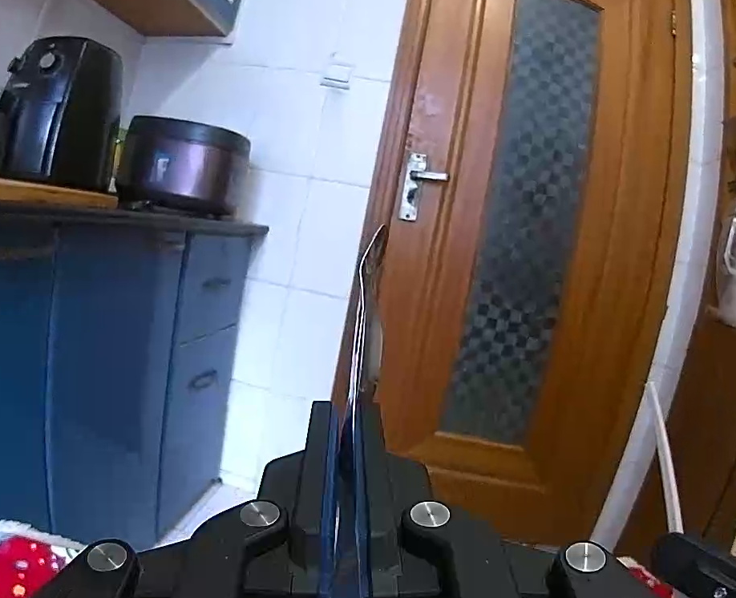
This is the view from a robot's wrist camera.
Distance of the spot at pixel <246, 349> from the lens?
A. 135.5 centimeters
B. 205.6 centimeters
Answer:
A
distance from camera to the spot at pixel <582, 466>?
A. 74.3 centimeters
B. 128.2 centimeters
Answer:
B
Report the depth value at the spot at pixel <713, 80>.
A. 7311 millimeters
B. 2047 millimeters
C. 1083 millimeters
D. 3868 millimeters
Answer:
C
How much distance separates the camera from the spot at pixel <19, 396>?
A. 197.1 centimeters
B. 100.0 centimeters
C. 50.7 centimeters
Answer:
C
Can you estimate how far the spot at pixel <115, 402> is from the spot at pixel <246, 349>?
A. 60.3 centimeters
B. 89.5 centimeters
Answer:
A
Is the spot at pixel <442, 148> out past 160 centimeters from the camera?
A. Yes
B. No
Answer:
B
